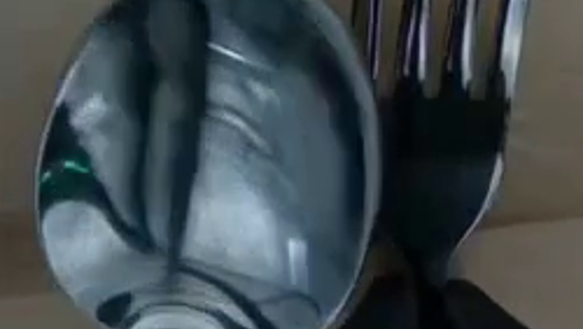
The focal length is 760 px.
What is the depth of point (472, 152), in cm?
9.8
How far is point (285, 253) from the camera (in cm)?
9.5
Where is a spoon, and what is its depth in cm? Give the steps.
Pixel: (206, 192)
Edges: (45, 254), (377, 137)
Size in the image = √((377 − 45)² + (254 − 137)²) = 352 px
Physical size ≈ 4.4 cm
Distance = focal length × physical size ÷ size in the image = 760 × 4.4 ÷ 352 = 9.5 cm
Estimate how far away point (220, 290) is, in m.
0.10
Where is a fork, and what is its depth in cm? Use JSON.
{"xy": [444, 124], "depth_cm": 9.7}
